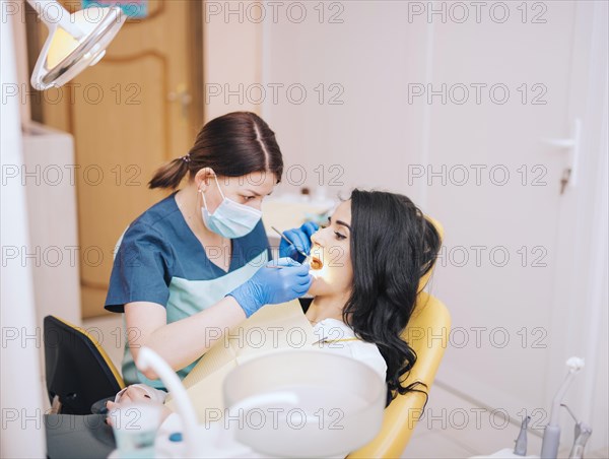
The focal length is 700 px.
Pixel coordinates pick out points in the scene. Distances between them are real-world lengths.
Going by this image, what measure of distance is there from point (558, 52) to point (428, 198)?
2.53ft

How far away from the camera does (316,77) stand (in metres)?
3.35

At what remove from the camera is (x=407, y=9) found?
2793 mm

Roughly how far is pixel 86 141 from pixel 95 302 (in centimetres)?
81

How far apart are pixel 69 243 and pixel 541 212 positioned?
184 centimetres

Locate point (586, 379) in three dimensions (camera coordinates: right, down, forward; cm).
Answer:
(92, 49, 228)

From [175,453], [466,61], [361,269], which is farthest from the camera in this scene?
[466,61]

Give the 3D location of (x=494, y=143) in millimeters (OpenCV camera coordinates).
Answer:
(693, -312, 2533)

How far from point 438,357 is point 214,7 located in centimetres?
250

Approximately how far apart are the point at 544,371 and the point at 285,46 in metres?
2.03

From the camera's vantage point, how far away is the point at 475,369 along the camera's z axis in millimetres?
2732

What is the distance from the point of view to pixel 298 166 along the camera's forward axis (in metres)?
3.53

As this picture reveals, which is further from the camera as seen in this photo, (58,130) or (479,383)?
(58,130)

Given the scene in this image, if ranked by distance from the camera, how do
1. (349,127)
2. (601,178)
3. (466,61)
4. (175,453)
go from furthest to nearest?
(349,127) > (466,61) > (601,178) > (175,453)

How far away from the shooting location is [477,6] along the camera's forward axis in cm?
252

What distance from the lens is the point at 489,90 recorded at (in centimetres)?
252

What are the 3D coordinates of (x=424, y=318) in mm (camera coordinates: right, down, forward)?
(284, 210, 1644)

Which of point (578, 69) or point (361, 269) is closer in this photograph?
point (361, 269)

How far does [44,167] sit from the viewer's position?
8.99ft

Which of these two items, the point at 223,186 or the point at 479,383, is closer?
the point at 223,186

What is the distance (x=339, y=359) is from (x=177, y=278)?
2.19ft

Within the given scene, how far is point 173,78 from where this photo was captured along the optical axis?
137 inches

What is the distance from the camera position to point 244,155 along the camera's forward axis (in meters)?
1.69
